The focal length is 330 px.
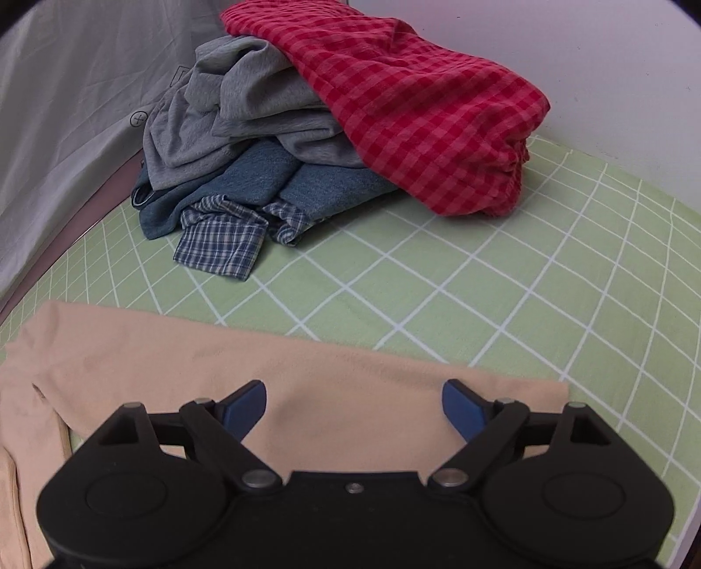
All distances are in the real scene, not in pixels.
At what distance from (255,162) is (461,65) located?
0.188 m

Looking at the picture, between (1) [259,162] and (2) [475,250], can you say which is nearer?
(2) [475,250]

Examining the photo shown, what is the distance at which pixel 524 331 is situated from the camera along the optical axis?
174 millimetres

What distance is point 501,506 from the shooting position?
0.045 metres

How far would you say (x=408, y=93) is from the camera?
179mm

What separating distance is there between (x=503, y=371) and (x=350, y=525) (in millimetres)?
141

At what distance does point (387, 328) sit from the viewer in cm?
19.0

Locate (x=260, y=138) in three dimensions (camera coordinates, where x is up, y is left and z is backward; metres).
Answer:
(0.148, 0.086, -0.256)

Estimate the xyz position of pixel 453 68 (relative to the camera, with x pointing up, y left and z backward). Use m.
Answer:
(0.168, -0.068, -0.182)

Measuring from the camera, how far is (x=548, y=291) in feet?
0.613

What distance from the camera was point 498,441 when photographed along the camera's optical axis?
67 millimetres

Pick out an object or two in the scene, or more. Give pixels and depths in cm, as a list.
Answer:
- sleeve (306, 367): 18.1 cm
- red gingham garment (416, 109): 19.0 cm

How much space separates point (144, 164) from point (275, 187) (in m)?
0.237

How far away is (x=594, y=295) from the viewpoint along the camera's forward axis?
17.9 cm

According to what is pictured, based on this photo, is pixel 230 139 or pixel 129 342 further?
pixel 230 139

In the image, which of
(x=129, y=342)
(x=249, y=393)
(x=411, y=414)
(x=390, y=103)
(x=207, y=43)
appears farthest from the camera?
(x=207, y=43)

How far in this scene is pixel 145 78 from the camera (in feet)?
1.057

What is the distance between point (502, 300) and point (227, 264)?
0.198 meters
